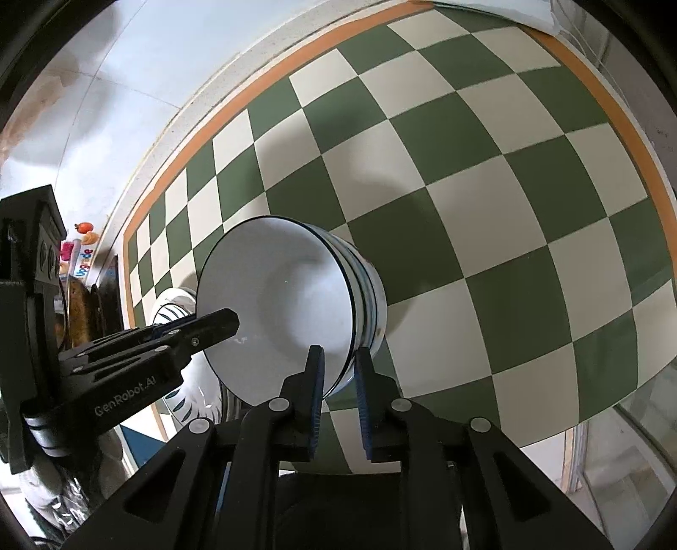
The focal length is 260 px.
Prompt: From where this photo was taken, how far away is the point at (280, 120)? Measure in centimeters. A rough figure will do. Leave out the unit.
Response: 25

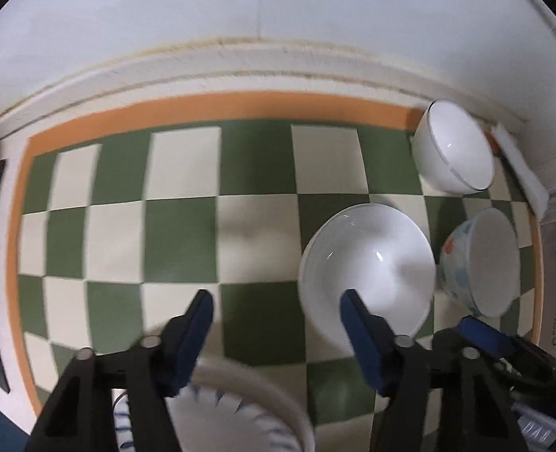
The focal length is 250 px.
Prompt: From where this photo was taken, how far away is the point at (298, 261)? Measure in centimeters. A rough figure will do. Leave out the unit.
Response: 21

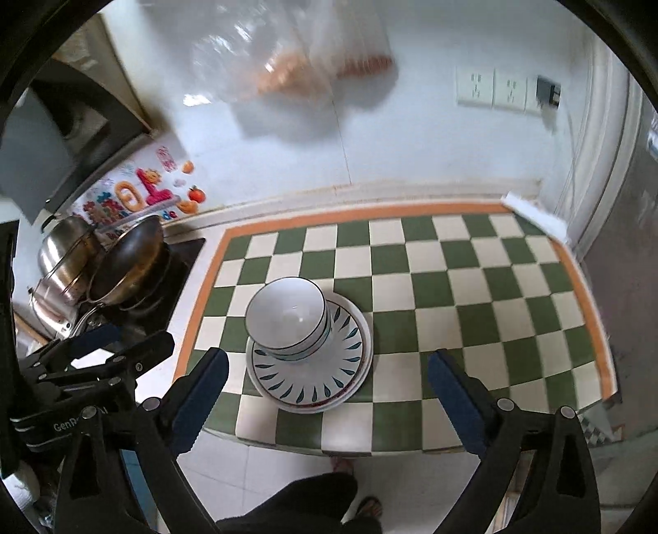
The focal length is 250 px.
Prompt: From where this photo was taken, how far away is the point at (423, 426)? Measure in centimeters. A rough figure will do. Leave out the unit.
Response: 30

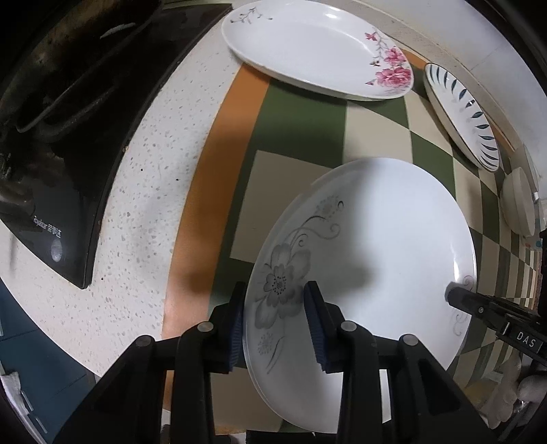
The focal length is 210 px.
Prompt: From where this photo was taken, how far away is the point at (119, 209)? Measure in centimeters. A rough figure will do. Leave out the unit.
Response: 15

